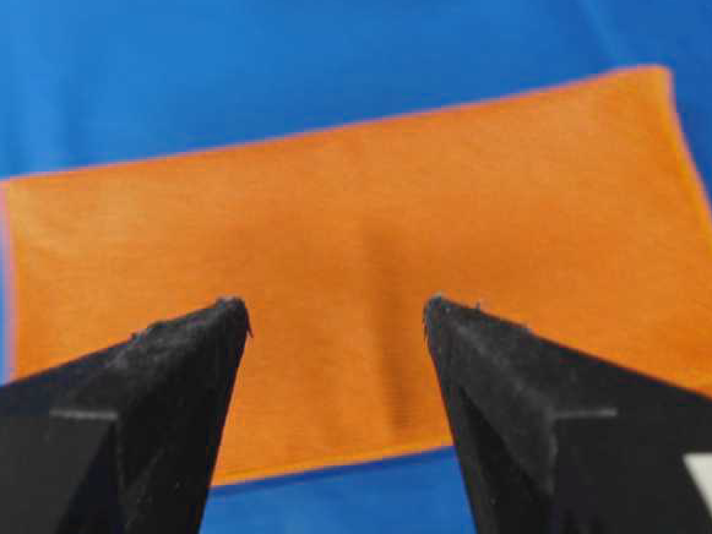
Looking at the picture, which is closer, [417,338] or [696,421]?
[696,421]

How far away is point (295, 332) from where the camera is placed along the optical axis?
12.66 inches

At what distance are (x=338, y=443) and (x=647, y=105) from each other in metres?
0.204

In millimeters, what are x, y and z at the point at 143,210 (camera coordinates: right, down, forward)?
(-94, -25, 351)

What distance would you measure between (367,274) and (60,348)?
0.131m

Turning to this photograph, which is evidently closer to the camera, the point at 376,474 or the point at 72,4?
the point at 376,474

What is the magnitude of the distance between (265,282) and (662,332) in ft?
0.525

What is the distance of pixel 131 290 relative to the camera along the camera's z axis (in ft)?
1.097

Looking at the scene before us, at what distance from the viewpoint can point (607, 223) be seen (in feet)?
1.107

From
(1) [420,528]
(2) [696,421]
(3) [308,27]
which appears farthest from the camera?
(3) [308,27]

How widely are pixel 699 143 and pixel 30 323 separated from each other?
299mm

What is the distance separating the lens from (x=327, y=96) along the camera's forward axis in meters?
0.379

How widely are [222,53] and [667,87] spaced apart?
0.210 metres

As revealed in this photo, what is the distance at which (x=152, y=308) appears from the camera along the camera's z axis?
12.99 inches

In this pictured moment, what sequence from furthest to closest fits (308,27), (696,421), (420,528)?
(308,27) > (420,528) > (696,421)

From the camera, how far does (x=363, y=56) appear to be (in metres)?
0.388

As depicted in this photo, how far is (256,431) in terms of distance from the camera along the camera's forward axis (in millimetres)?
305

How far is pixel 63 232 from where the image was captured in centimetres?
35.1

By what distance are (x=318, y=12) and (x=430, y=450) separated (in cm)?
22.7

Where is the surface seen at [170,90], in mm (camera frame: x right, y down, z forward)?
(-90, -86, 387)

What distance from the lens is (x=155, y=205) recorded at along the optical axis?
13.85 inches

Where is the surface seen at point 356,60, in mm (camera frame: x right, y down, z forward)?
(0, -100, 387)
